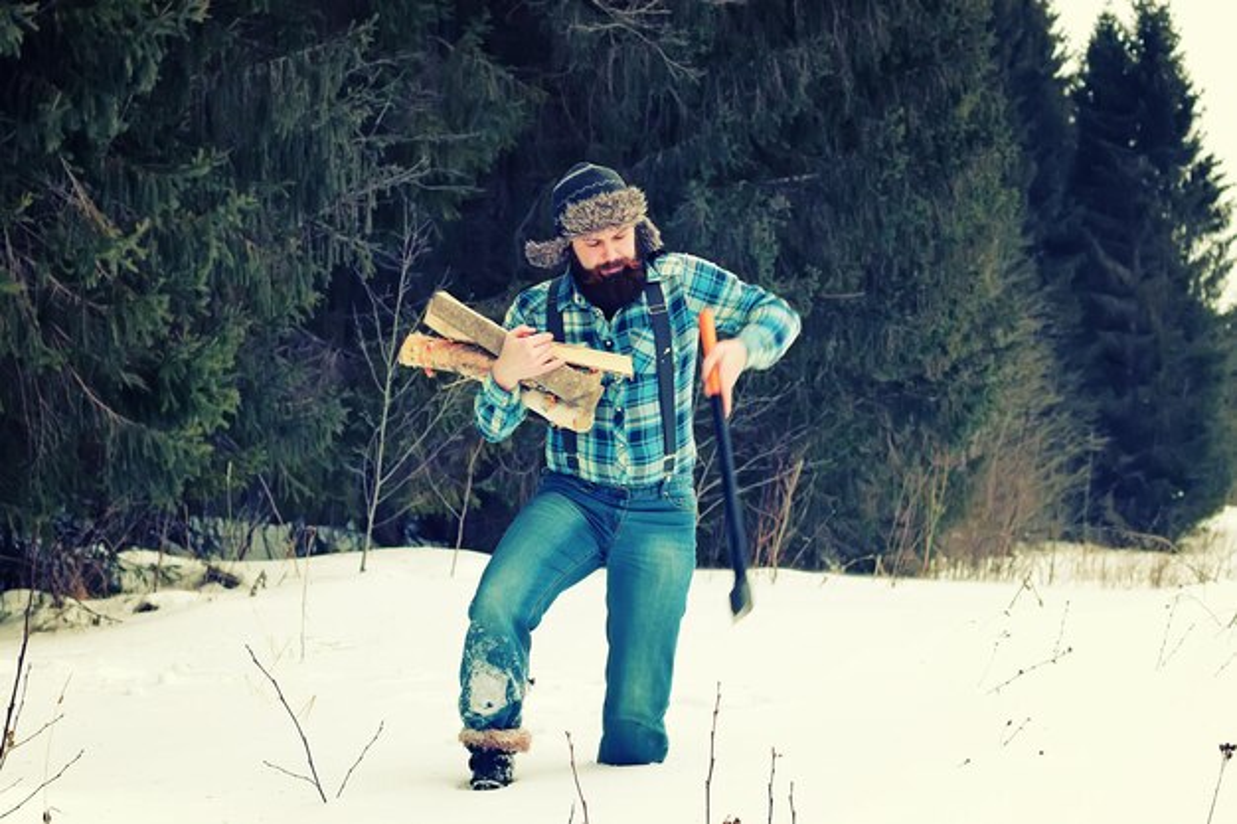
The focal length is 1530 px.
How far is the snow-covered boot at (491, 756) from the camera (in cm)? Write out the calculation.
Opposite edges: (459, 740), (530, 740)
True size: about 20.4 cm
Apparent size = 530 - 459 = 71 px
Depth = focal length * true size / apparent size = 1530 * 20.4 / 71 = 439.6 cm
